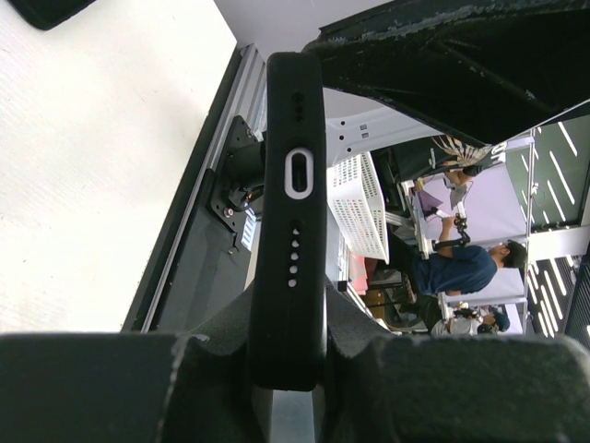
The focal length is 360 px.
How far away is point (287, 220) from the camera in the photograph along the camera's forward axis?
7.0 centimetres

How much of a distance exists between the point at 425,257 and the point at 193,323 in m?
2.93

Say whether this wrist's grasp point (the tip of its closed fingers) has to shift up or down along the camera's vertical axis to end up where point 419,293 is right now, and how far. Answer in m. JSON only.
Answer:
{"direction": "down", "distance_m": 0.597}

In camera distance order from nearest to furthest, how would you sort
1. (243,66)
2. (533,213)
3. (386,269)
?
(243,66), (386,269), (533,213)

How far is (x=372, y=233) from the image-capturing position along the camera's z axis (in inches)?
37.15

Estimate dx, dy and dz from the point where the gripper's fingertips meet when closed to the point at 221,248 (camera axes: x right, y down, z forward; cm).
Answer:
(-10.1, 1.2, 34.5)

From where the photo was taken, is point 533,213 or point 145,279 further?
point 533,213

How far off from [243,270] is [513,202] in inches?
156.90

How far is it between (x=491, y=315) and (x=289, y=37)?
4.33 meters

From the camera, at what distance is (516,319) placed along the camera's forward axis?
4.19 m

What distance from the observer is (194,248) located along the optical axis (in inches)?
17.57

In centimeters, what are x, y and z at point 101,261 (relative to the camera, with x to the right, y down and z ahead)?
(-17.9, 3.1, 33.0)

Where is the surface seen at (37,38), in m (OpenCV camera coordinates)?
(-0.224, -0.163, 0.309)

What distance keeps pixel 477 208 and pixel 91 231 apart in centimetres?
413.5

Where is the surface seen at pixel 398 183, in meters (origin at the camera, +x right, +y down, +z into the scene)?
(0.594, -0.257, 2.107)

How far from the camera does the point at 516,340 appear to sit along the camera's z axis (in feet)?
0.11

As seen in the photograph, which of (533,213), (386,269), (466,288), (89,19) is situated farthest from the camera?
(533,213)

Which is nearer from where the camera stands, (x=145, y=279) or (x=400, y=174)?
(x=145, y=279)

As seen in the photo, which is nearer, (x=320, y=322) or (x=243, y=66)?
(x=320, y=322)

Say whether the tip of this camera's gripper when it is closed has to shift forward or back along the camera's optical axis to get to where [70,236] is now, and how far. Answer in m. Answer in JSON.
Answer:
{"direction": "forward", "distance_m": 0.156}

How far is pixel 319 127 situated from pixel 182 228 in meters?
0.39

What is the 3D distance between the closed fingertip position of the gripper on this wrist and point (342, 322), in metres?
0.07

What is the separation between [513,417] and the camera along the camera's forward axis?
0.03m

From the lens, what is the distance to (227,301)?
0.48 m

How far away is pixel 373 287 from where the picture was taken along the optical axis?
3.61m

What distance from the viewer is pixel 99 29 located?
0.37 m

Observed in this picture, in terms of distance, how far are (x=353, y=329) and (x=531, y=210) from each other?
175.54 inches
